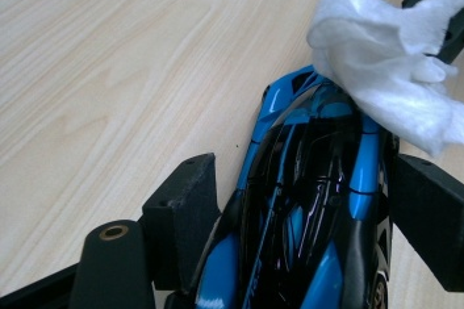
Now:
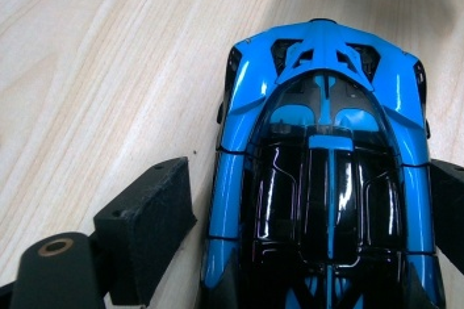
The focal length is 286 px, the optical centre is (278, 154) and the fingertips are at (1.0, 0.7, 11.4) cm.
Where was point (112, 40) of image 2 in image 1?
[187, 64]
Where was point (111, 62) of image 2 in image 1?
[185, 79]
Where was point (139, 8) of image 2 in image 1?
[209, 46]
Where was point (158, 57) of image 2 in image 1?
[218, 80]
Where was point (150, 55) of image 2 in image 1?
[213, 79]
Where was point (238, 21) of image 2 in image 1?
[276, 64]
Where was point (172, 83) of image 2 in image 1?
[226, 99]
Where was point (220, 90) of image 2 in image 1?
[258, 107]
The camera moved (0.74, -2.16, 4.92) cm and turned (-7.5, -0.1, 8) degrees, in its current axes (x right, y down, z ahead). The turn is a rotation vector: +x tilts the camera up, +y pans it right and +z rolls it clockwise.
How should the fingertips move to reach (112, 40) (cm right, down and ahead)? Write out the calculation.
Match in image 1: (187, 64)
Lens distortion: small
With the camera's turn undone = (187, 64) rotated by (7.5, 0.1, -8) degrees = (168, 36)
Shift in x = 168 - 112 = 56 px
Pixels from centre = 168 - 278 = -110 px
Depth = (focal length * move right - pixels from centre * move ahead) / shift = (286 * 0.74 - (-110) * 4.92) / 56 = (211.64 - (-541.2)) / 56 = 752.84 / 56 = 13.4 cm
Right of the camera = (x - centre x) * depth / focal length = (112 - 278) * 13.4 / 286 = -7.8 cm
Down from the camera = (y - centre y) * depth / focal length = (40 - 154) * 13.4 / 286 = -5.3 cm
From the fingertips = (right, down, depth) - fingertips = (-7.8, -5.3, 13.4) - (1.0, 0.7, 11.4) = (-8.8, -6.0, 2.0) cm
If I closed now, would that point be between the fingertips? no
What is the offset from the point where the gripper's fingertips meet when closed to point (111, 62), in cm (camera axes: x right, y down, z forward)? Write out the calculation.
Match in image 1: (185, 79)
Lens distortion: small
With the camera's turn undone = (185, 79) rotated by (7.5, 0.1, -8) degrees = (169, 52)
Shift in x = 169 - 111 = 58 px
Pixels from centre = 169 - 278 = -109 px
Depth = (focal length * move right - pixels from centre * move ahead) / shift = (286 * 0.74 - (-109) * 4.92) / 58 = (211.64 - (-536.28)) / 58 = 747.92 / 58 = 12.9 cm
Right of the camera = (x - centre x) * depth / focal length = (111 - 278) * 12.9 / 286 = -7.5 cm
Down from the camera = (y - centre y) * depth / focal length = (62 - 154) * 12.9 / 286 = -4.1 cm
From the fingertips = (right, down, depth) - fingertips = (-7.5, -4.1, 12.9) - (1.0, 0.7, 11.4) = (-8.5, -4.8, 1.5) cm
If I closed now, would that point be between the fingertips? no
